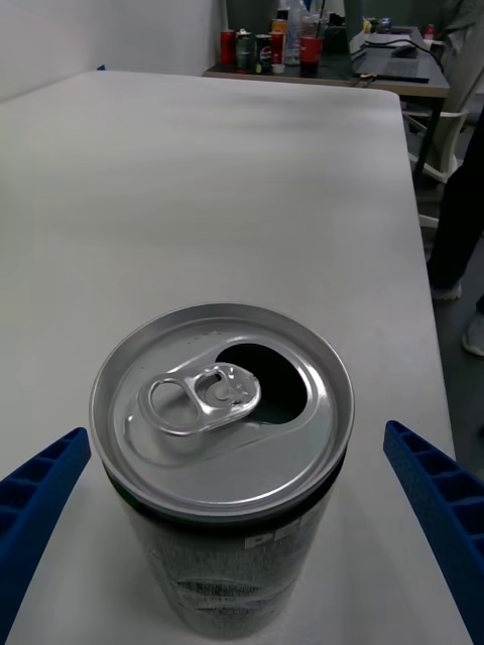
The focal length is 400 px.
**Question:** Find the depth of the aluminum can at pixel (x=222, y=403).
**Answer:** 7.8 cm.

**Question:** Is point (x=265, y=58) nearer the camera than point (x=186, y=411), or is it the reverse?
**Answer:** Point (x=186, y=411) is closer.

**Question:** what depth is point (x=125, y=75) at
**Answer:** Maybe 76.4 cm.

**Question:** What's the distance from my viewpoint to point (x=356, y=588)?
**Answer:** About 14.1 cm.

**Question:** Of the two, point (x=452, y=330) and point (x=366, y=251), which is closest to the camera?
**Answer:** Point (x=366, y=251) is nearer the lens.

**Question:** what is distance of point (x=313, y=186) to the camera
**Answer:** Roughly 39.3 cm from the viewpoint.

